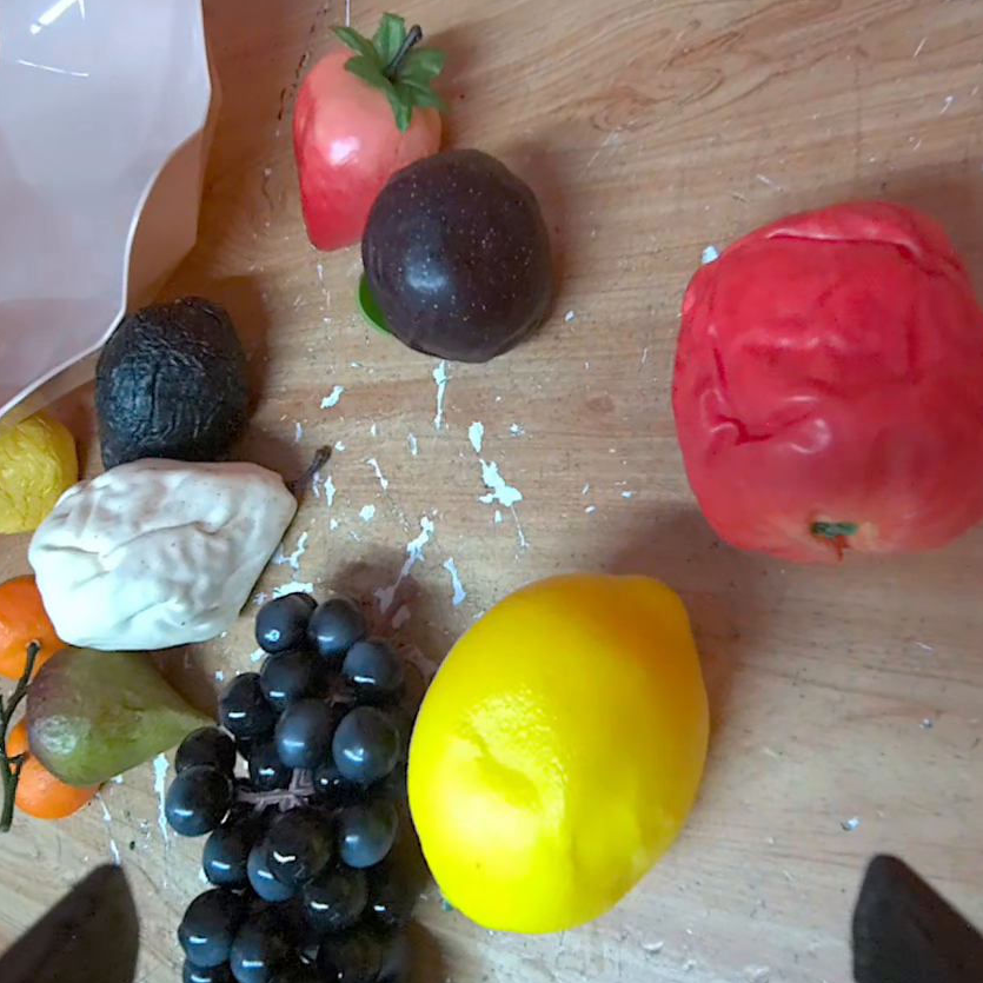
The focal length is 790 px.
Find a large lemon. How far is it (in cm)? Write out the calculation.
Pixel: (566, 722)
Edge pixels: (411, 753), (705, 753)
Apparent size = 705 - 411 = 294 px
Physical size: about 7.0 cm
Depth = focal length * physical size / apparent size = 790 * 7.0 / 294 = 18.8 cm
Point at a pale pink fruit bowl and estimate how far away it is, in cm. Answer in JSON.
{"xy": [57, 163], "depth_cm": 46.6}
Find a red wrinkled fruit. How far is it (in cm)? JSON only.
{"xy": [834, 359], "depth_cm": 15.2}
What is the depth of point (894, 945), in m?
0.088
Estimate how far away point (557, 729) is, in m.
0.175
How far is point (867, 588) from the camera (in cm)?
20.2
